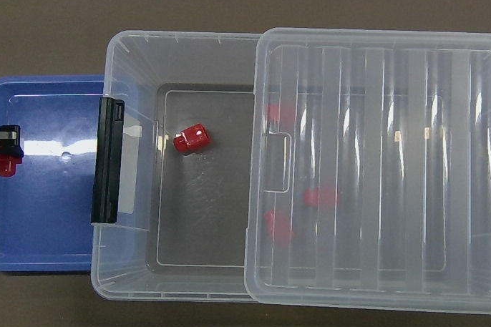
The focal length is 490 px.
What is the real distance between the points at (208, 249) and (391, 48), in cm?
44.4
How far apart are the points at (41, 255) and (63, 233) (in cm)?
5.1
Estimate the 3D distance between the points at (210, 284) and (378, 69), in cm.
44.8
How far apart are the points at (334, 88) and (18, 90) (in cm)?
56.2
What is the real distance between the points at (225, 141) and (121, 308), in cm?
33.7
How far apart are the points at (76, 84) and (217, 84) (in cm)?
24.1
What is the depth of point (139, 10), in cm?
89.1
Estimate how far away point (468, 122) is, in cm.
68.9
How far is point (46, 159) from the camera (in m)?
0.851
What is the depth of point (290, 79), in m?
0.698
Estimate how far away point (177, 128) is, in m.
0.868
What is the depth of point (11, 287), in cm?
83.5
